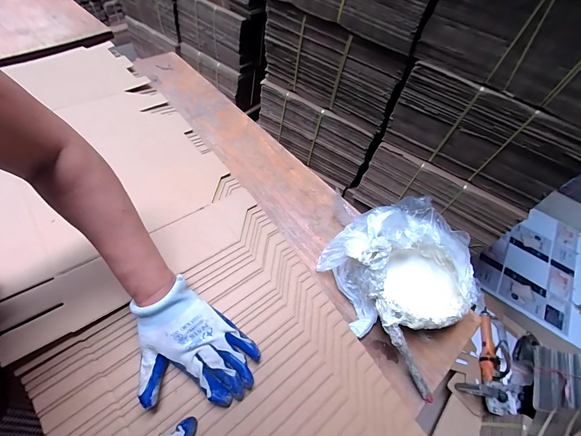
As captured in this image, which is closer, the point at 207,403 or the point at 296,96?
the point at 207,403

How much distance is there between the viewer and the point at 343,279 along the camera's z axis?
532 mm

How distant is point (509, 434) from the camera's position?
2.910ft

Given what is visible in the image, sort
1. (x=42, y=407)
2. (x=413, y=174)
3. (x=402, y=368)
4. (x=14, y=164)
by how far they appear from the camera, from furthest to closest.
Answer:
(x=413, y=174) > (x=402, y=368) > (x=42, y=407) > (x=14, y=164)

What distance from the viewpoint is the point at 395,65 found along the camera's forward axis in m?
0.796

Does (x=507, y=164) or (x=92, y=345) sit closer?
(x=92, y=345)

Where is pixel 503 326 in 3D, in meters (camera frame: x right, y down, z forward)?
(0.875, 0.444, 1.128)

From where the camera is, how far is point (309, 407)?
402 millimetres

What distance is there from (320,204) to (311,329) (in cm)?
30.1

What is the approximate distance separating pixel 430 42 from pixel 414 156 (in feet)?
1.138

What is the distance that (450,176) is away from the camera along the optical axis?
2.997 ft

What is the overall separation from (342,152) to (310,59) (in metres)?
0.355

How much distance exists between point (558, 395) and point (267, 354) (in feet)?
3.417

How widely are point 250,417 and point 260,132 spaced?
25.87 inches

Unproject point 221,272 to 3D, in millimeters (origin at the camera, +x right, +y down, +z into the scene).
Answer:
(-117, 93, 466)

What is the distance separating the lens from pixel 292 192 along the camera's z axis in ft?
2.214

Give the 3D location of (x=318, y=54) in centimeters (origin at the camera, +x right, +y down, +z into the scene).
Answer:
(9.4, -54.3, 91.4)

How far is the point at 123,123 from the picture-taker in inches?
25.87

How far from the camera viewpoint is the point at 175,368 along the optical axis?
39.3 cm

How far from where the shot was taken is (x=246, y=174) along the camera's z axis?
0.697 m

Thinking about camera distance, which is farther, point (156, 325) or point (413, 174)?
point (413, 174)

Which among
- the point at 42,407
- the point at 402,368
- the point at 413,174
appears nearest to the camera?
the point at 42,407

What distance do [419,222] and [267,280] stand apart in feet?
1.005
